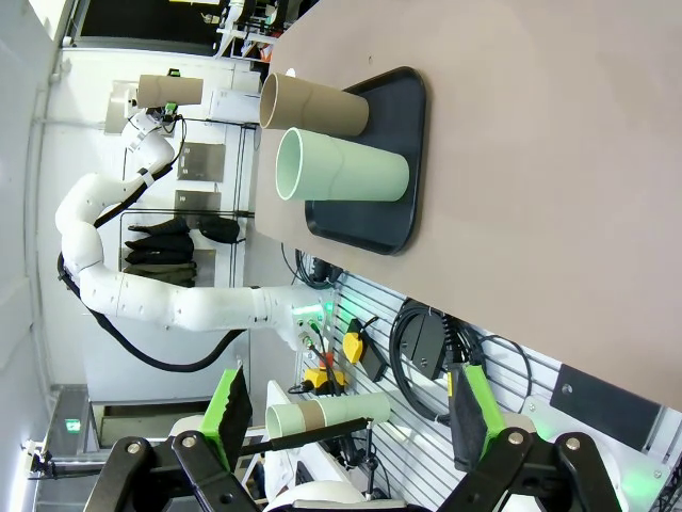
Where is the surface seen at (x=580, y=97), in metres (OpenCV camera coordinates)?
(0.212, -0.151, 0.274)

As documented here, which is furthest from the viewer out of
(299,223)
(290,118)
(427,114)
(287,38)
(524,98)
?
(287,38)

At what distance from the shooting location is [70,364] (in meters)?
3.649

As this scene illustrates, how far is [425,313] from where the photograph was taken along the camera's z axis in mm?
662

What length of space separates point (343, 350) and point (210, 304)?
1.126 ft

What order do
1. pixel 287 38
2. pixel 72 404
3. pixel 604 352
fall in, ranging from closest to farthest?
pixel 604 352, pixel 287 38, pixel 72 404

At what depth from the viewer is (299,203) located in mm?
827

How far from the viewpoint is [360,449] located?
83.6 centimetres

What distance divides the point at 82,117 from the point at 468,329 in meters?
4.299

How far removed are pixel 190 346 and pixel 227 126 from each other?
97.36 inches

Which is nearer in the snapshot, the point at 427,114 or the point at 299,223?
the point at 427,114

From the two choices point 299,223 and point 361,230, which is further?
point 299,223

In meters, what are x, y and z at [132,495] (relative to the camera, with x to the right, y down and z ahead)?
(-0.057, 0.062, 0.081)

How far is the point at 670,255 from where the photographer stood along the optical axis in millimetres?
214

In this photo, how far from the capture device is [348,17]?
633 millimetres

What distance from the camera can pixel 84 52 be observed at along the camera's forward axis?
9.902 feet

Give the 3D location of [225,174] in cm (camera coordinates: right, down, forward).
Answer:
(-128.2, -101.4, 399.8)

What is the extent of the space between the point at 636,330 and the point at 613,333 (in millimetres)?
23

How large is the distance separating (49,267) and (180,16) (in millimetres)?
3161

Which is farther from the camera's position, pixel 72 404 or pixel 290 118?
pixel 72 404

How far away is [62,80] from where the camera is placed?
2985 mm

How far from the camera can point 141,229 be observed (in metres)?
3.512
